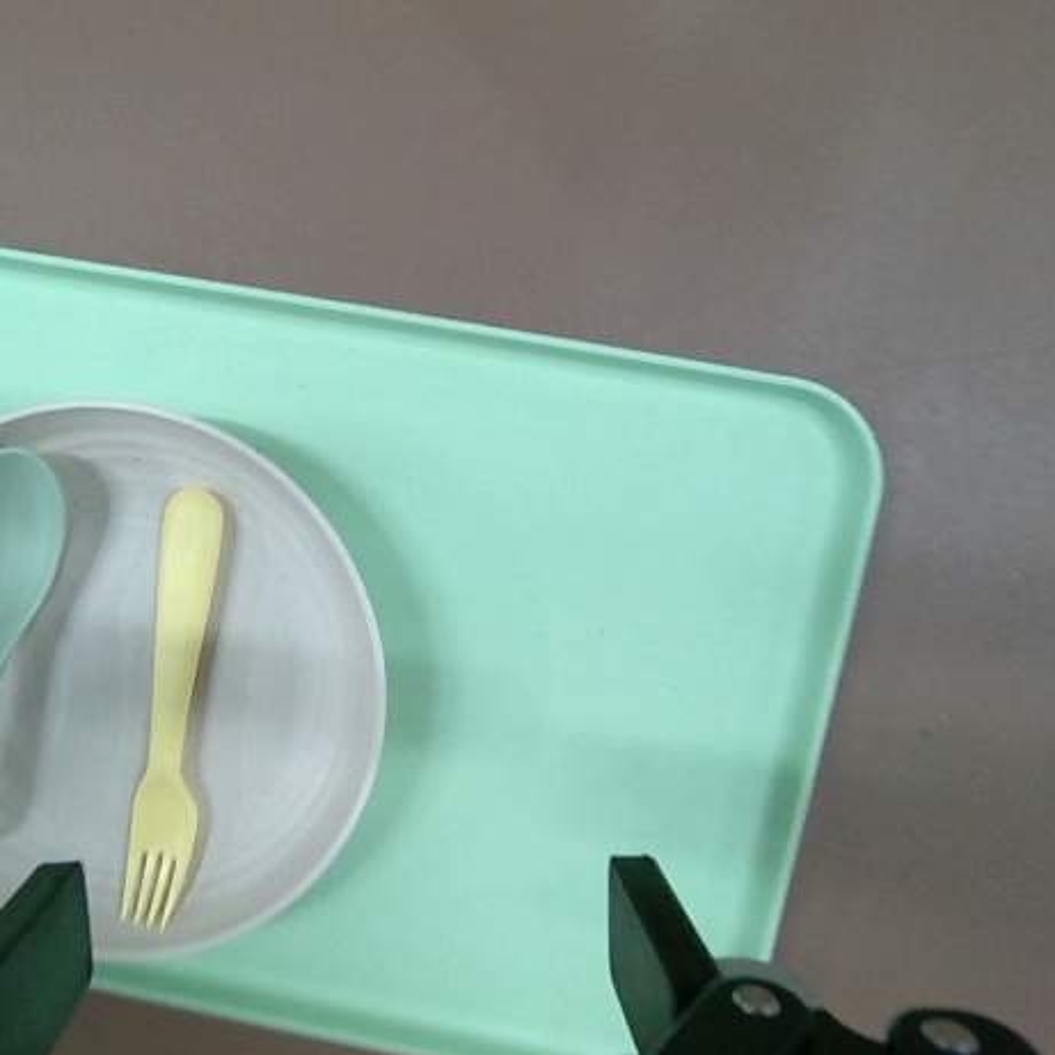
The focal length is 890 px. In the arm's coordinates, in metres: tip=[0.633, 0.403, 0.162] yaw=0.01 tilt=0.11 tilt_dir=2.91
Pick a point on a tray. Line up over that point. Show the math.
Tray: pixel (632, 639)
Spot straight below the gripper: (422, 677)
Error right in the picture ≈ 0.075 m
Error up in the picture ≈ 0.014 m
Picture right, in the arm's axes = (cos(yaw), sin(yaw)) = (cos(0.01), sin(0.01)) = (1.000, 0.010)
Picture up, in the arm's axes = (-sin(yaw), cos(yaw)) = (-0.010, 1.000)
Move = error right × picture right + error up × picture up = 0.075 × (1.000, 0.010) + 0.014 × (-0.010, 1.000) = (0.075, 0.015) m
Target = tip + move = (0.633, 0.403) + (0.075, 0.015) = (0.708, 0.418) m
Length of the move = √(0.075² + 0.015²) = 0.076 m
Lined up already (within 0.02 m)? 0.076 ≥ 0.02, so no
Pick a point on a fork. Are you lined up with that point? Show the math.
Fork: pixel (179, 689)
Spot straight below the gripper: (422, 677)
Error right in the picture ≈ -0.087 m
Error up in the picture ≈ -0.003 m
Picture right, in the arm's axes = (cos(yaw), sin(yaw)) = (cos(0.01), sin(0.01)) = (1.000, 0.010)
Picture up, in the arm's axes = (-sin(yaw), cos(yaw)) = (-0.010, 1.000)
Move = error right × picture right + error up × picture up = -0.087 × (1.000, 0.010) + (-0.003) × (-0.010, 1.000) = (-0.087, -0.004) m
Target = tip + move = (0.633, 0.403) + (-0.087, -0.004) = (0.546, 0.399) m
Length of the move = √((-0.087)² + (-0.004)²) = 0.087 m
Lined up (within 0.02 m)? 0.087 ≥ 0.02, so no
